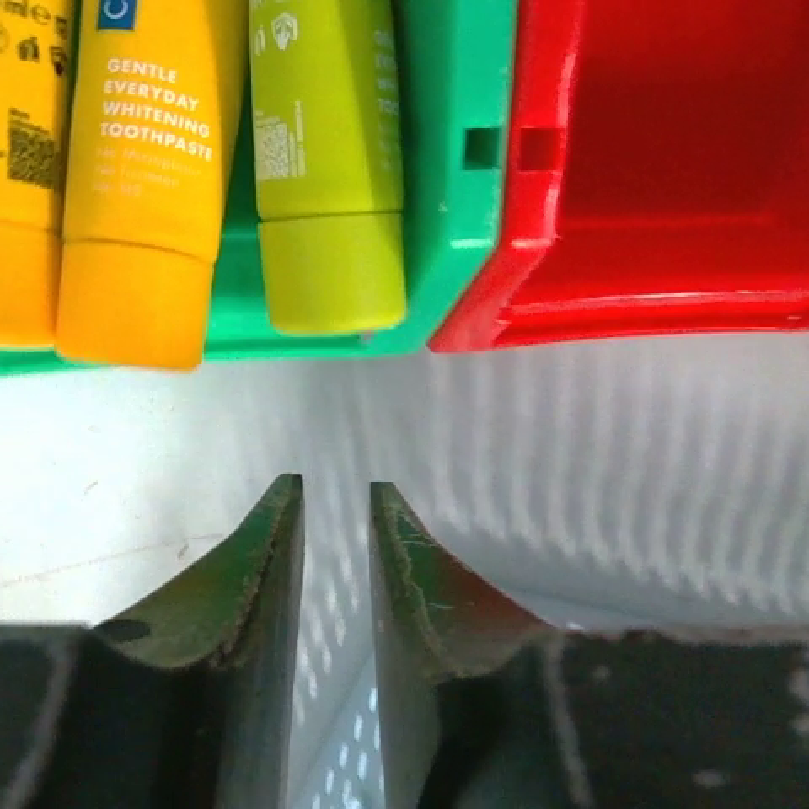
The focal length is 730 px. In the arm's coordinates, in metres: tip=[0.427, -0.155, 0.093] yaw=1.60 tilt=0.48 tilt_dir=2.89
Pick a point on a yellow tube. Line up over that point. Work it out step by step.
Yellow tube: pixel (160, 46)
Spot straight below the gripper: (301, 366)
Offset right in the picture: about -0.029 m
Offset up in the picture: about 0.085 m
Picture right, in the arm's axes = (cos(yaw), sin(yaw)) = (cos(1.60), sin(1.60)) = (-0.029, 1.000)
Picture up, in the arm's axes = (-sin(yaw), cos(yaw)) = (-1.000, -0.029)
Move = offset right * picture right + offset up * picture up = -0.029 * (-0.029, 1.000) + 0.085 * (-1.000, -0.029) = (-0.084, -0.031) m
Target = tip + move = (0.427, -0.155) + (-0.084, -0.031) = (0.343, -0.186) m
Distance to move = sqrt((-0.084)^2 + (-0.031)^2) = 0.090 m
Lined up already (within 0.02 m)? 0.090 >= 0.02, so no
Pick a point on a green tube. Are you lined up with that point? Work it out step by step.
Green tube: pixel (319, 42)
Spot straight below the gripper: (301, 366)
Offset right in the picture: about 0.000 m
Offset up in the picture: about 0.085 m
Picture right, in the arm's axes = (cos(yaw), sin(yaw)) = (cos(1.60), sin(1.60)) = (-0.029, 1.000)
Picture up, in the arm's axes = (-sin(yaw), cos(yaw)) = (-1.000, -0.029)
Move = offset right * picture right + offset up * picture up = 0.000 * (-0.029, 1.000) + 0.085 * (-1.000, -0.029) = (-0.085, -0.002) m
Target = tip + move = (0.427, -0.155) + (-0.085, -0.002) = (0.342, -0.157) m
Distance to move = sqrt((-0.085)^2 + (-0.002)^2) = 0.085 m
Lined up (within 0.02 m)? 0.085 >= 0.02, so no
